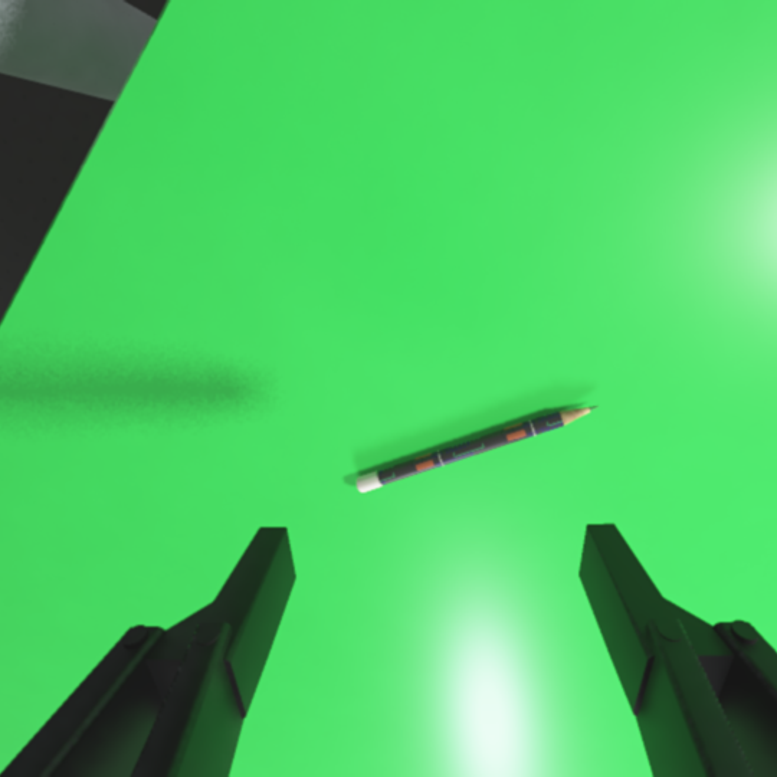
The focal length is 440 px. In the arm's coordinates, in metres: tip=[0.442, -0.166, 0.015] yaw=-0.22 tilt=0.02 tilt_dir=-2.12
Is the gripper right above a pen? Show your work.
Pen: at (471, 448)
Spot straight below the gripper: (435, 387)
Error right in the image ≈ 0.018 m
Error up in the image ≈ -0.031 m
Image right, in the arm's axes = (cos(yaw), sin(yaw)) = (cos(-0.22), sin(-0.22)) = (0.976, -0.218)
Image up, in the arm's axes = (-sin(yaw), cos(yaw)) = (0.218, 0.976)
Move = error right × image right + error up × image up = 0.018 × (0.976, -0.218) + (-0.031) × (0.218, 0.976) = (0.011, -0.034) m
New position = tip + move = (0.442, -0.166) + (0.011, -0.034) = (0.453, -0.200) m
Distance to move = √(0.011² + (-0.034)²) = 0.036 m
Lined up (within 0.02 m)? 0.036 ≥ 0.02, so no
